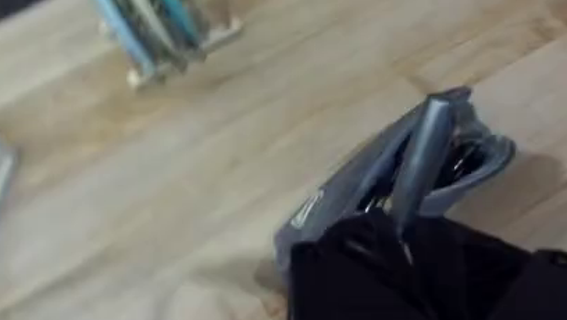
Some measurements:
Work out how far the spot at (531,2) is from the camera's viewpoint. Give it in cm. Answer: about 56.4 centimetres
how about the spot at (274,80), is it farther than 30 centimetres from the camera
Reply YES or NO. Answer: YES
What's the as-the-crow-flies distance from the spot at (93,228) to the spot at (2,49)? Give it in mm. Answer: about 221 millimetres
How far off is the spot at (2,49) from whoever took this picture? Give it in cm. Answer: about 53.8 centimetres
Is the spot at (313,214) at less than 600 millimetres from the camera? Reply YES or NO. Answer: YES
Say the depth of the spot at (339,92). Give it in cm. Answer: about 53.0 centimetres
